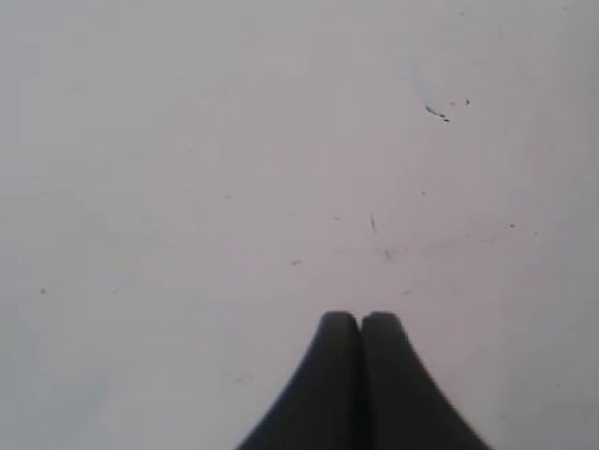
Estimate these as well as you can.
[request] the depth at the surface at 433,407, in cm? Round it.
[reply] 9
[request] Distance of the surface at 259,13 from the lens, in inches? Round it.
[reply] 14
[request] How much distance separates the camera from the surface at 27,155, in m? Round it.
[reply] 0.31
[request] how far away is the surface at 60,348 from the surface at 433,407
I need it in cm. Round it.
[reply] 19
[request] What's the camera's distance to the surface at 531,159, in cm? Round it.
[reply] 28
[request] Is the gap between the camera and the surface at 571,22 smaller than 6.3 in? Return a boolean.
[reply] false
